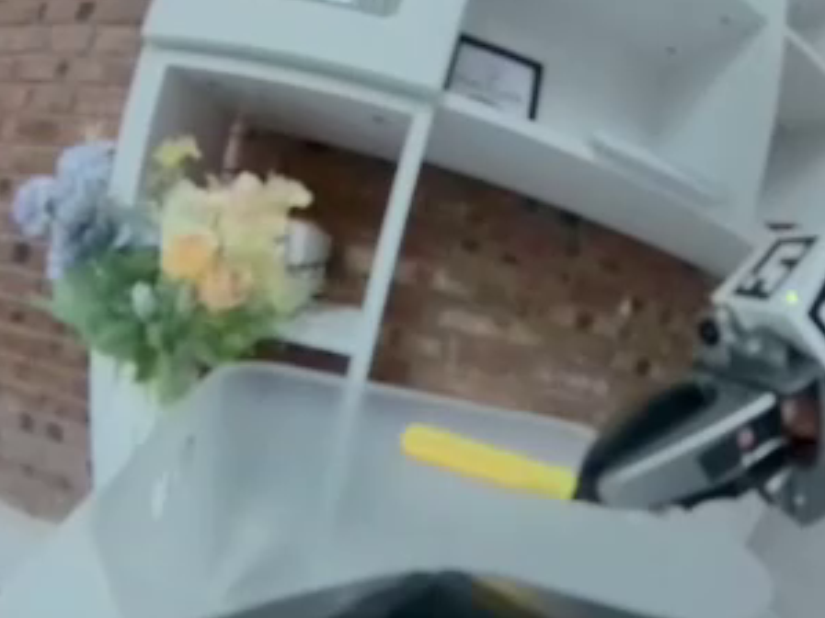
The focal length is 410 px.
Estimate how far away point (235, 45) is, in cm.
30.9
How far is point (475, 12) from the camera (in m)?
0.538
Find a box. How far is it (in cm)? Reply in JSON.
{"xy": [205, 462], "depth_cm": 28.8}
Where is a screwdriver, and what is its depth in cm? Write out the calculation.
Position in the image: (489, 462)
Opposite edges: (401, 437), (575, 489)
Size in the image = sqrt((575 - 401)**2 + (489 - 437)**2) = 182 px
True size ~ 9.8 cm
Distance from the camera = focal length * true size / size in the image = 410 * 9.8 / 182 = 22.1 cm
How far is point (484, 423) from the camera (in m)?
0.388
